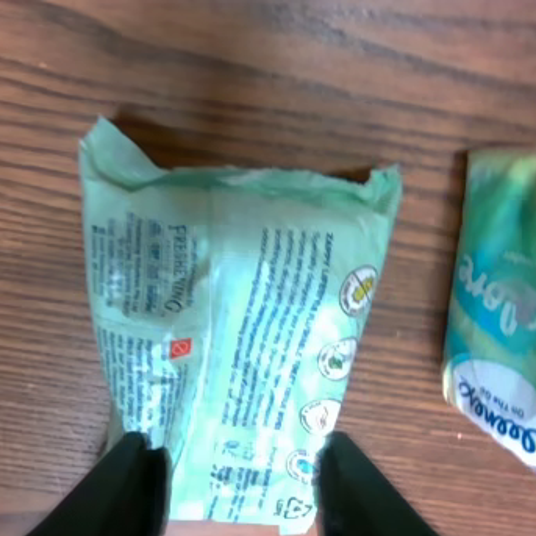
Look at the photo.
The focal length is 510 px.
Question: In the direction the gripper is pointing, how far off is the green packet seen at (238, 252) in millimetres? Leave out the unit.
Answer: 37

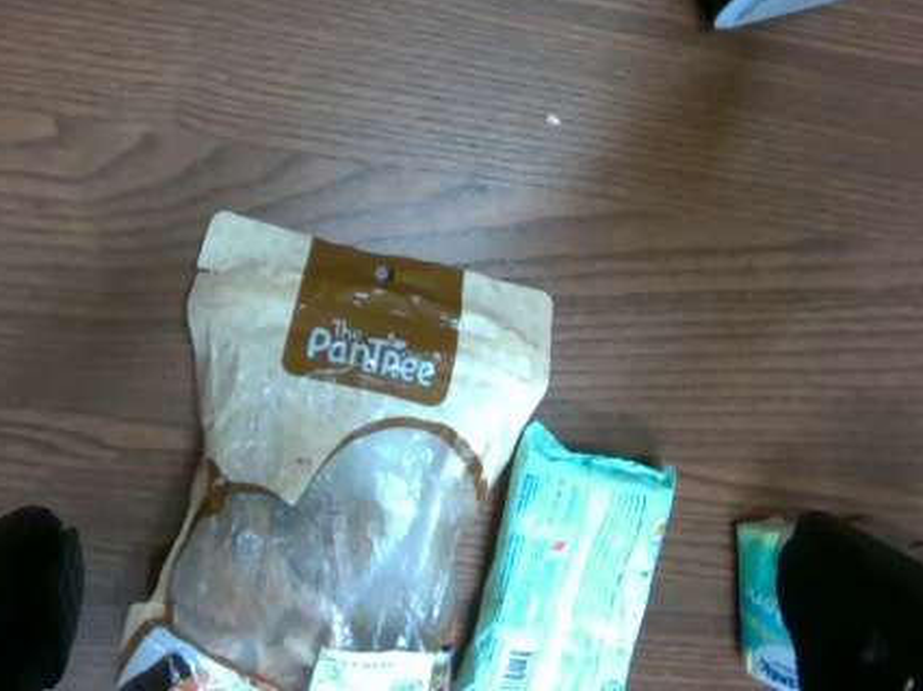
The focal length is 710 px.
Question: In the direction the gripper is pointing, how far off is the small green packet seen at (768, 648) in millimetres? Leave out the unit.
Answer: 151

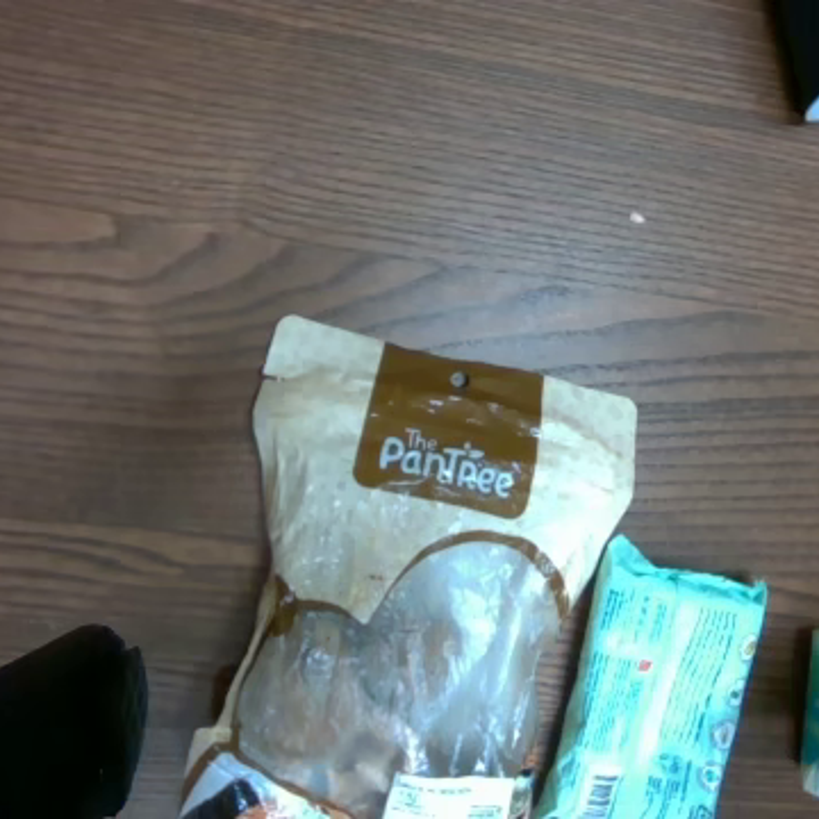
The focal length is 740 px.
Question: In the direction the gripper is pointing, how far off is the green packet seen at (674, 629) in millimetres? Leave out the unit.
Answer: 163

